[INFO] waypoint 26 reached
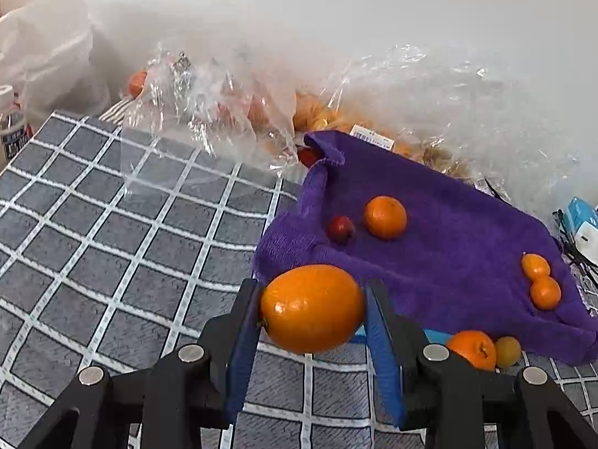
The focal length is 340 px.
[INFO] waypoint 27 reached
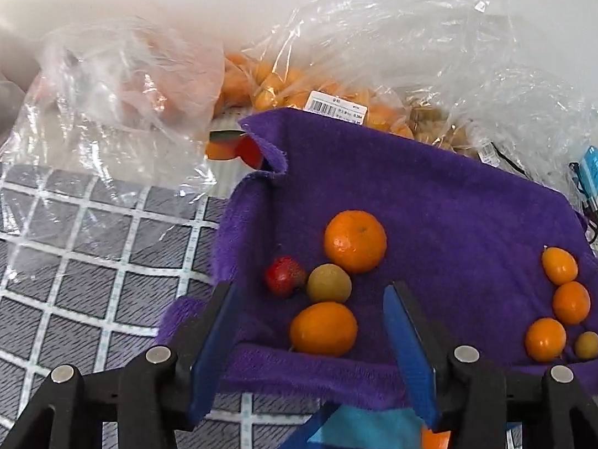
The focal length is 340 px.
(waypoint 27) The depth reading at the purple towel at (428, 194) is 295 mm.
